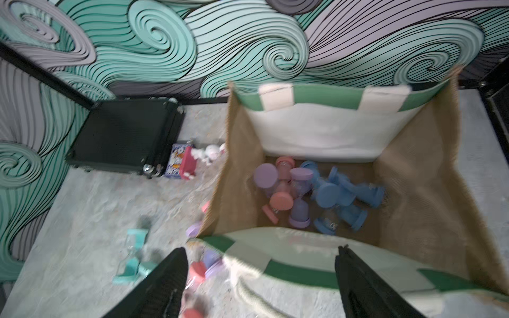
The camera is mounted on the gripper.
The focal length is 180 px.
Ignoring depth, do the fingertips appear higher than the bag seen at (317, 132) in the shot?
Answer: Nope.
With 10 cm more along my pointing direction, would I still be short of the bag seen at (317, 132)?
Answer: yep
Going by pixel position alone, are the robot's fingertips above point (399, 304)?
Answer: Yep.
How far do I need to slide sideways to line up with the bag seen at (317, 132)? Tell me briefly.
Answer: About 9.2 cm right, I think.
